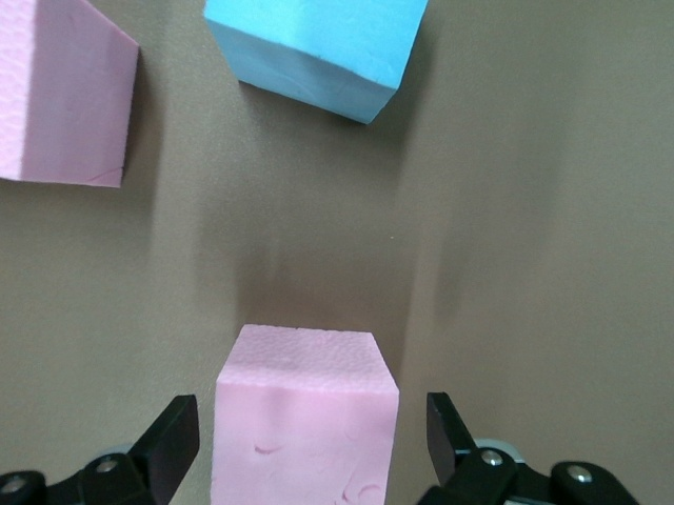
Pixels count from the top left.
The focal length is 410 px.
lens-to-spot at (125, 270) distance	17.8 centimeters.
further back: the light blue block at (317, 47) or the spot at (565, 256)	The spot at (565, 256).
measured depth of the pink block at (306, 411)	12.5 centimeters.
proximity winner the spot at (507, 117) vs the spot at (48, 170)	The spot at (48, 170).
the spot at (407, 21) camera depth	11.7 centimeters.
